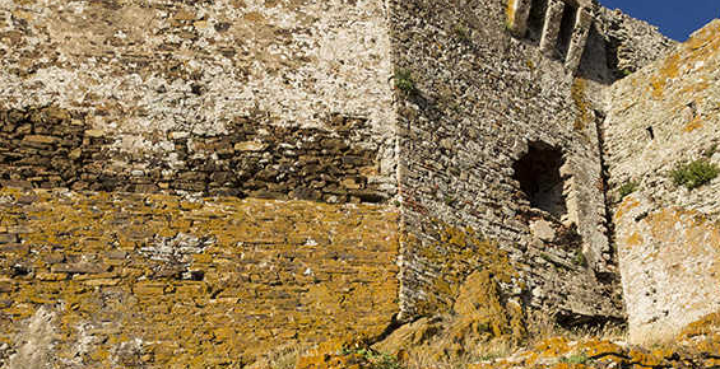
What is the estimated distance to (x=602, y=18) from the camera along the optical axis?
17479 mm

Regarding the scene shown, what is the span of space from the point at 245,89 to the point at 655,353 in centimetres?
660

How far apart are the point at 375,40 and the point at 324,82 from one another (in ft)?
3.45

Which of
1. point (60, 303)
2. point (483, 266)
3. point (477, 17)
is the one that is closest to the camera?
point (60, 303)

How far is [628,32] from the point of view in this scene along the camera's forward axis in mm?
17849

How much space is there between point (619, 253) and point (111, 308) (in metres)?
7.72

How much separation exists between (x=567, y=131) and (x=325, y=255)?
223 inches

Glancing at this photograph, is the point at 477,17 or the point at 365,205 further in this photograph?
the point at 477,17

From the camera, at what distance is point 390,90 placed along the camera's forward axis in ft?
43.4

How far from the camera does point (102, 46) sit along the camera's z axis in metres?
12.5

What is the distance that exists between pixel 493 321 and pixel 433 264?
40.4 inches

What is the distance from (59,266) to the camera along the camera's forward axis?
11.0 meters

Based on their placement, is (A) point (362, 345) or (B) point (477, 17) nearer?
(A) point (362, 345)

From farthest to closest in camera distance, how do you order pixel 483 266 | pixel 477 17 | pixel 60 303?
pixel 477 17 > pixel 483 266 > pixel 60 303

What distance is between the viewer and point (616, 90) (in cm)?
1658

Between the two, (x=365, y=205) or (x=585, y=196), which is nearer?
(x=365, y=205)

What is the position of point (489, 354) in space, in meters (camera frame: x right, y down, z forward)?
(1.39, 1.81, 10.49)

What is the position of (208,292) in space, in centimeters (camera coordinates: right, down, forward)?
(-171, 121, 1132)

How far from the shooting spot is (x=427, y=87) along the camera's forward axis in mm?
13770

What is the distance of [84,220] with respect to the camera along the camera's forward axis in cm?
1140

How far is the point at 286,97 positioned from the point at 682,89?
6.41 metres

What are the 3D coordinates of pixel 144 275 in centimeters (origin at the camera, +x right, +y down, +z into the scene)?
(-240, 101, 1122)

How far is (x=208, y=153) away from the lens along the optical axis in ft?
40.2
